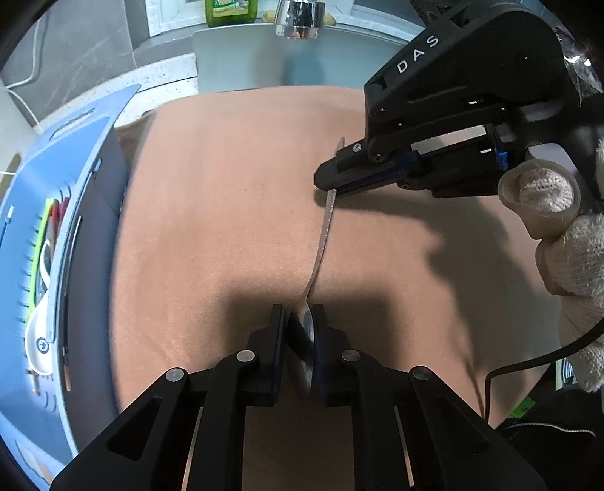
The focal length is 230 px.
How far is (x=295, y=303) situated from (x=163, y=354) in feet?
0.30

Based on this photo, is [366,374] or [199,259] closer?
[366,374]

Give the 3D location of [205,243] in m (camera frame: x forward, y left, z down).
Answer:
(0.147, 0.062, -0.005)

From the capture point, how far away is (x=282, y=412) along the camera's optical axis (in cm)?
10.9

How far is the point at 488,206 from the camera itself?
0.641 ft

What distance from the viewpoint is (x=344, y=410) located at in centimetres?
11.2

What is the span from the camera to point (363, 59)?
252mm

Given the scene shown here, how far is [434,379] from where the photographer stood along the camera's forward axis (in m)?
0.06

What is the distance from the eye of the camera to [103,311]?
114 mm

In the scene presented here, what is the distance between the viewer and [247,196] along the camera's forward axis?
0.16 m

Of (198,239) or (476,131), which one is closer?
(198,239)

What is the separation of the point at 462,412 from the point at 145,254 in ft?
0.63

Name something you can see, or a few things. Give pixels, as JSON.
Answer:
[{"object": "tap", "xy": [299, 16]}, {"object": "blue utensil rack", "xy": [79, 159]}]

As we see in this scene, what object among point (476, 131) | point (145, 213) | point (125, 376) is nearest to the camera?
point (125, 376)

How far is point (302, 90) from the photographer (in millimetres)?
234

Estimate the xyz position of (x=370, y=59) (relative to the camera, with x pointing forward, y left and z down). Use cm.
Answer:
(25.4, -11.1, -29.3)

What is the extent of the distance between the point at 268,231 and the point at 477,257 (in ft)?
0.60

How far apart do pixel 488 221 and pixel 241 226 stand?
0.24 metres
